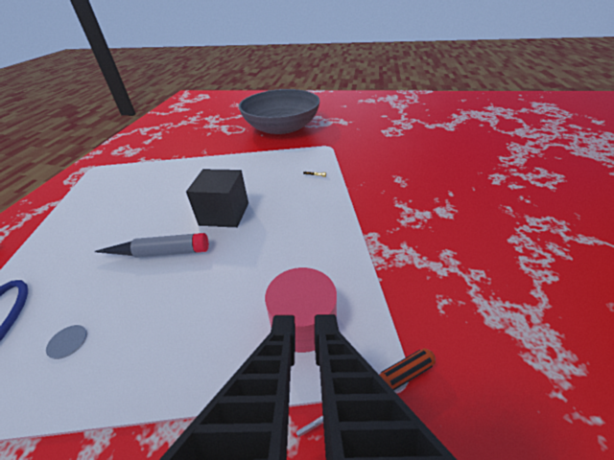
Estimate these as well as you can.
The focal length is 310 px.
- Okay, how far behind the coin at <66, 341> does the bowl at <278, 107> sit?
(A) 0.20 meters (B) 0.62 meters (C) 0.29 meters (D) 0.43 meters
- (C)
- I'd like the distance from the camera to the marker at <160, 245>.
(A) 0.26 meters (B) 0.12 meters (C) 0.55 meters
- (A)
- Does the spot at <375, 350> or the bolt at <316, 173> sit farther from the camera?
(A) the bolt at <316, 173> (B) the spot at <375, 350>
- (A)
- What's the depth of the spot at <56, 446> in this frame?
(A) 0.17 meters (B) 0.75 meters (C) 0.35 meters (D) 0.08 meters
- (A)
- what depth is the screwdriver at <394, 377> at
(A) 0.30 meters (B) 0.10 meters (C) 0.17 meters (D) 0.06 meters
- (C)
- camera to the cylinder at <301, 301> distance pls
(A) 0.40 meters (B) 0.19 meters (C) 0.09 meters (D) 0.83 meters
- (B)
